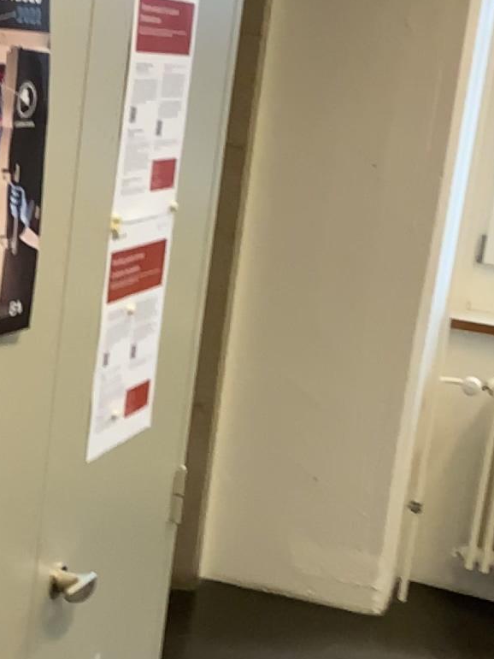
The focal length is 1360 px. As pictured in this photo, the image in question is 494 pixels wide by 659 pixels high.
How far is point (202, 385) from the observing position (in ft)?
13.1

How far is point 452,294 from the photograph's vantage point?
422 centimetres

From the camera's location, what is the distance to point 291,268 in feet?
13.1

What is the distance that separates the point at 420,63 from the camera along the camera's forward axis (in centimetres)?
380

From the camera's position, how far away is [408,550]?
171 inches

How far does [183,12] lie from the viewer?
1.70 meters

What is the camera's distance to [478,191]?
13.6 feet

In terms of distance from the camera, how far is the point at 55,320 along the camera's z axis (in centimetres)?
152

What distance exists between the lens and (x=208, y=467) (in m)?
4.12

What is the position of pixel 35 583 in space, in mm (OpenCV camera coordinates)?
(-249, 299, 1586)

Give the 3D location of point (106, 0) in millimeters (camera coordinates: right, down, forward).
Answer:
(-156, -364, 1506)
